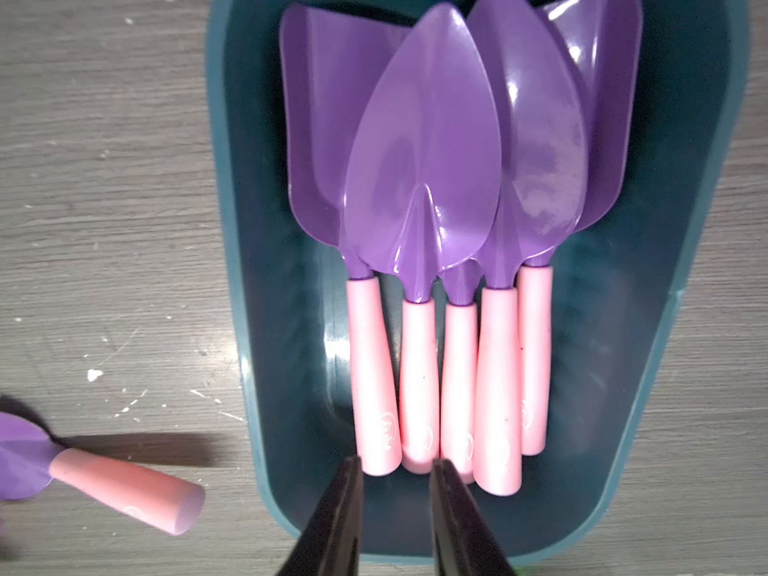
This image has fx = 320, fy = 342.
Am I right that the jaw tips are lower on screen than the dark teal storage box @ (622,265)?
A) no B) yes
B)
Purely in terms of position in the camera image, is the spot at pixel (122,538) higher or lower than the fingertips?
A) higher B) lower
B)
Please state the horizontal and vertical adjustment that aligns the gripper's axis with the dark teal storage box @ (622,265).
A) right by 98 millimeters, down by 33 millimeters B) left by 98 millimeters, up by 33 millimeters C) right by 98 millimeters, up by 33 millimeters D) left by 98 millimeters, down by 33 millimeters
C)
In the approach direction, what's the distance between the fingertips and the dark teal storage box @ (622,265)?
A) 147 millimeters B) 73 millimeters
B)
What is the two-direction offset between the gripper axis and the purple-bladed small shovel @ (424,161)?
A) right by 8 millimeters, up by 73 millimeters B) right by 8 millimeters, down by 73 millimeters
A)
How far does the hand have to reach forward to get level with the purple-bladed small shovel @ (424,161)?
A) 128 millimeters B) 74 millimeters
B)
